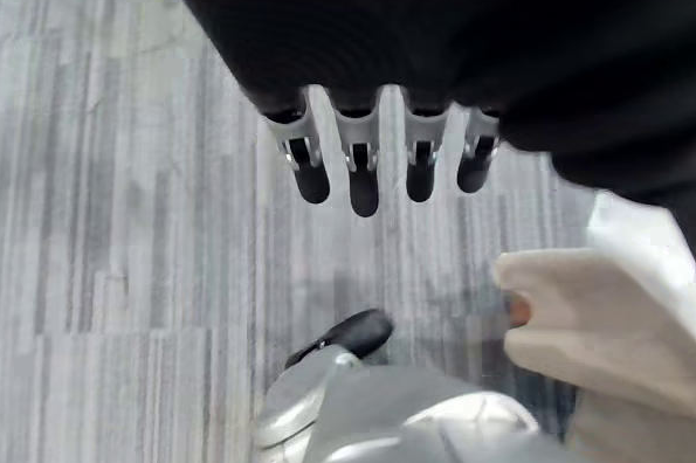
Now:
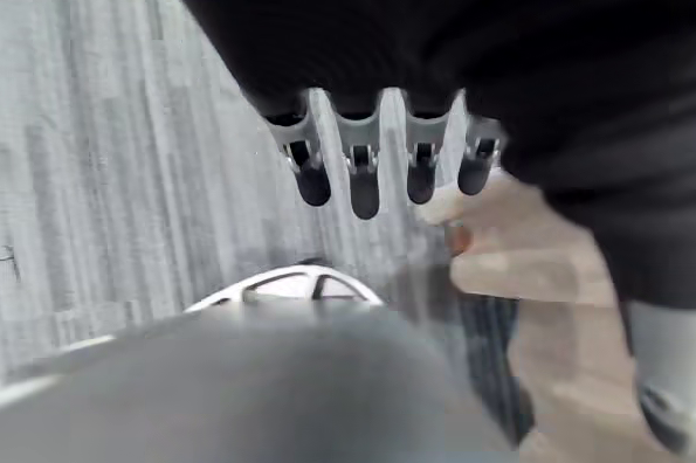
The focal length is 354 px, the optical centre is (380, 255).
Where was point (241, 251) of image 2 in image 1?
[311, 296]
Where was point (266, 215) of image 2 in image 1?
[337, 266]
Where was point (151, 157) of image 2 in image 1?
[250, 206]
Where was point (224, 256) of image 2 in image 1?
[295, 299]
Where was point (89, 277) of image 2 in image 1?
[183, 303]
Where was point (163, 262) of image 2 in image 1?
[244, 297]
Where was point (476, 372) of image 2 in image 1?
hidden
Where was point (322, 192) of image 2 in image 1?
on the gripper
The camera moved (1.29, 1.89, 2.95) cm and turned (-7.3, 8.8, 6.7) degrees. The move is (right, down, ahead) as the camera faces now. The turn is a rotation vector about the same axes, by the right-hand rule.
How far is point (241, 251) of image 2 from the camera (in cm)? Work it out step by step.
Match in image 1: (311, 296)
Lens distortion: small
Without the rotation = (311, 296) rotated by (7.3, -8.8, -6.7) degrees = (256, 263)
Disparity in x = 256 - 241 = 15 px
Pixels from centre = 256 - 380 = -124 px
Depth = (focal length * move right - pixels from centre * move ahead) / disparity = (354 * 1.29 - (-124) * 2.95) / 15 = (456.66 - (-365.8)) / 15 = 822.46 / 15 = 54.8 cm
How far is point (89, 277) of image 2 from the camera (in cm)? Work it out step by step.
Match in image 1: (183, 303)
Lens distortion: small
Without the rotation = (183, 303) rotated by (7.3, -8.8, -6.7) degrees = (113, 288)
Disparity in x = 113 - 89 = 24 px
Pixels from centre = 113 - 380 = -267 px
Depth = (focal length * move right - pixels from centre * move ahead) / disparity = (354 * 1.29 - (-267) * 2.95) / 24 = (456.66 - (-787.65)) / 24 = 1244.31 / 24 = 51.8 cm
